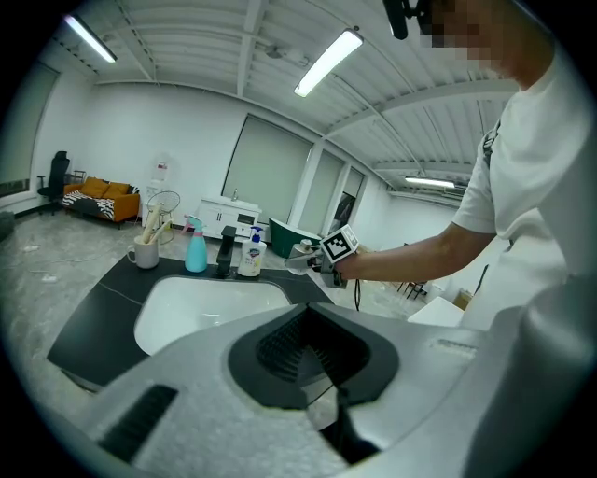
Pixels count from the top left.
Where in the image can you see a bottle? (298, 251)
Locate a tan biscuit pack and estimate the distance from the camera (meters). This photo doesn't show any tan biscuit pack.
So is point (417, 221) further from the camera than 6 metres, would you say? (yes/no) No.
